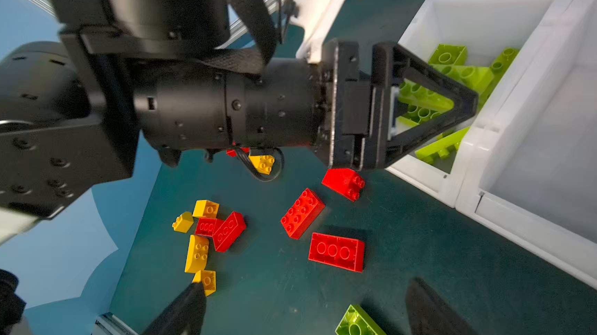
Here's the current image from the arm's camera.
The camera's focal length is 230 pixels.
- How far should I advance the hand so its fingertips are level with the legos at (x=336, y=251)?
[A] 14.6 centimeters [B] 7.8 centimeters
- A
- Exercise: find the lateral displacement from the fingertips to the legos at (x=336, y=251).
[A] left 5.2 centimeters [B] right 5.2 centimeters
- B
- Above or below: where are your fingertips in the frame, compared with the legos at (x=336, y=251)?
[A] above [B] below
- B
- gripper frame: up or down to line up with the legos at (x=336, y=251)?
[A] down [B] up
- A
